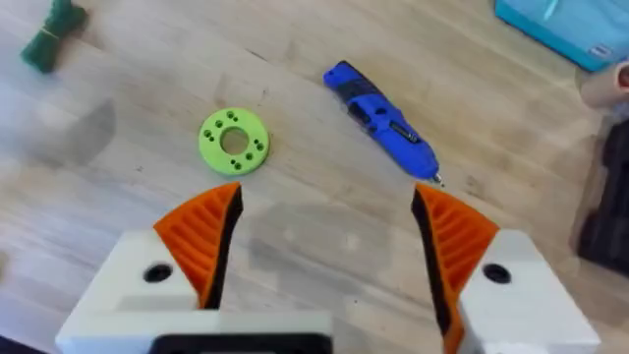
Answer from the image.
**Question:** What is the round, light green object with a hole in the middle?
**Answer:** A flat ring with small holes

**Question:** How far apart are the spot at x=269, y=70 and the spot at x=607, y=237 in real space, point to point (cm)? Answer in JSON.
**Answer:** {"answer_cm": 55.5}

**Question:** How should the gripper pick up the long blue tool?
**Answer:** Close the fingers across the narrow width of its body, keeping clear of the metal tip.

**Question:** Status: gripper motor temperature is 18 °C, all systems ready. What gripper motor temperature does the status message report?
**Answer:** 18 °C

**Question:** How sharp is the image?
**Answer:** Somewhat soft and blurry

